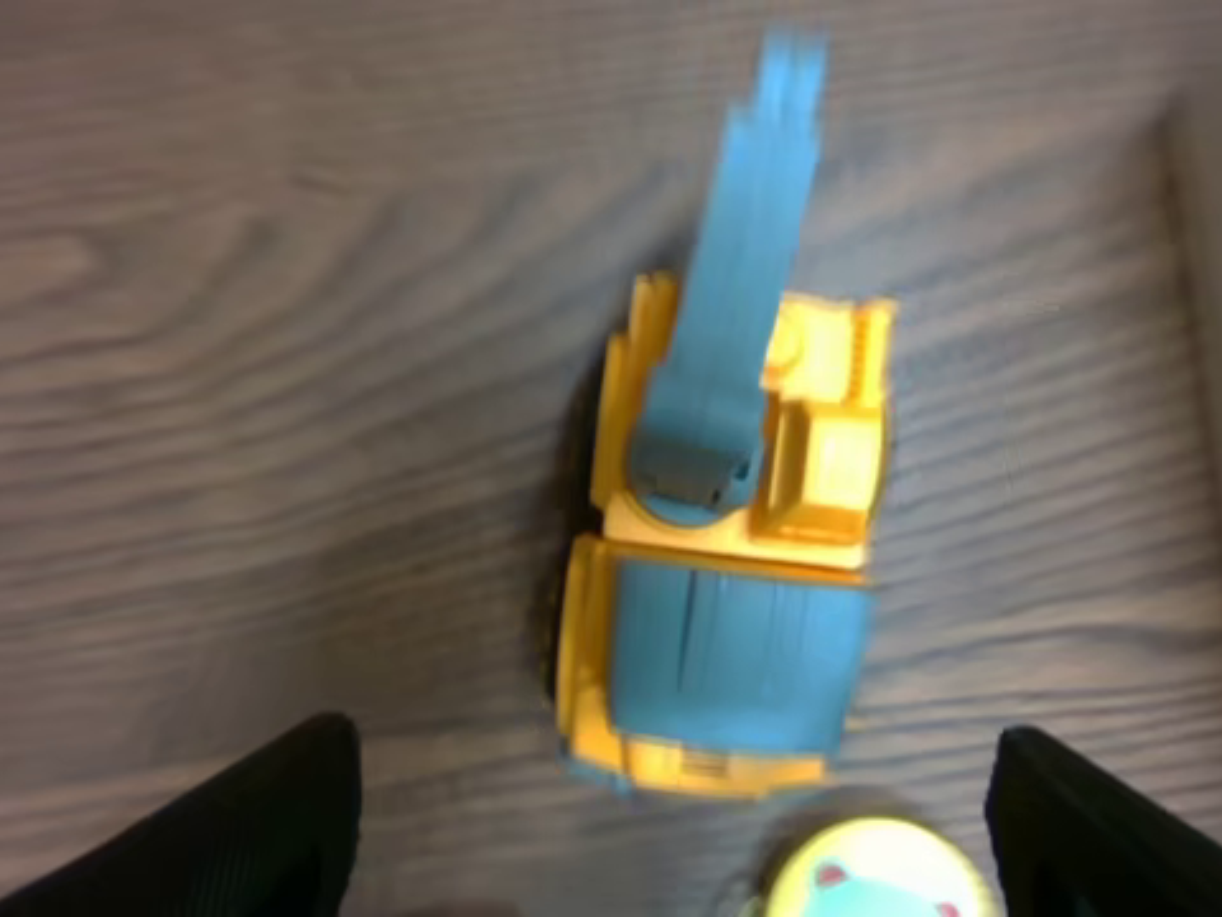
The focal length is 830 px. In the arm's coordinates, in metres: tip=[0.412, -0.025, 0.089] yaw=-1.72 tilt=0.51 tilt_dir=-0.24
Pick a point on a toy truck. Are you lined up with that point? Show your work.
Toy truck: pixel (714, 625)
Spot straight below the gripper: (665, 694)
Gap right in the picture ~ 0.007 m
Gap up in the picture ~ 0.011 m
Picture right, in the arm's axes = (cos(yaw), sin(yaw)) = (cos(-1.72), sin(-1.72)) = (-0.149, -0.989)
Picture up, in the arm's axes = (-sin(yaw), cos(yaw)) = (0.989, -0.149)
Move = gap right * picture right + gap up * picture up = 0.007 * (-0.149, -0.989) + 0.011 * (0.989, -0.149) = (0.010, -0.009) m
New position = tip + move = (0.412, -0.025) + (0.010, -0.009) = (0.422, -0.034) m
Length of the move = sqrt(0.010**2 + (-0.009)**2) = 0.013 m
Lined up (within 0.02 m)? 0.013 < 0.02, so yes
